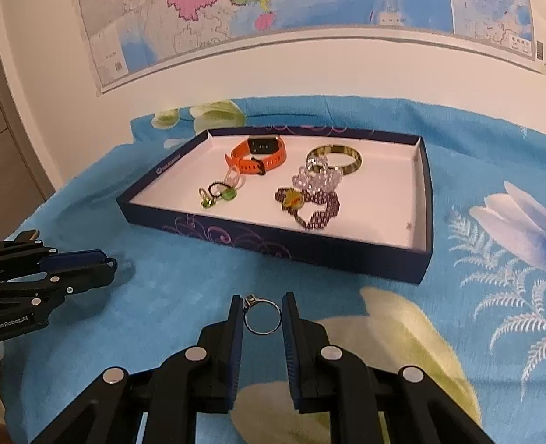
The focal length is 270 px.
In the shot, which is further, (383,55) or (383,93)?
(383,93)

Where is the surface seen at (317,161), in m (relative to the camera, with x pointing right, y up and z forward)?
(0.046, 0.062, 0.267)

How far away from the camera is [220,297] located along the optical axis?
0.587ft

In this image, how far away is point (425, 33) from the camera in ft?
0.823

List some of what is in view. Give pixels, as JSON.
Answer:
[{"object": "thin silver ring", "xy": [263, 319]}, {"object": "gold bangle", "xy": [341, 157]}]

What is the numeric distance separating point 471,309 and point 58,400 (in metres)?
0.298

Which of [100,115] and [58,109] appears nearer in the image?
[100,115]

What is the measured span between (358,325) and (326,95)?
1.134 ft

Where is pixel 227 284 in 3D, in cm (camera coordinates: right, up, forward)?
(-3.2, -4.5, 18.7)

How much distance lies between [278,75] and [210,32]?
14.7 centimetres

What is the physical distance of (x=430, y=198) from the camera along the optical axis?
0.585ft

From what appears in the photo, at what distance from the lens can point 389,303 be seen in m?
0.151

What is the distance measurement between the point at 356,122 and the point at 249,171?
0.180m

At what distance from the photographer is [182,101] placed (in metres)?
0.491

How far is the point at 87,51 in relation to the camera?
0.478 meters

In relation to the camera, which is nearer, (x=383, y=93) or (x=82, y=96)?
(x=383, y=93)

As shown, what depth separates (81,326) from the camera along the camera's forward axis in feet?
0.557

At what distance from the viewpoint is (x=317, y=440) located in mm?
98
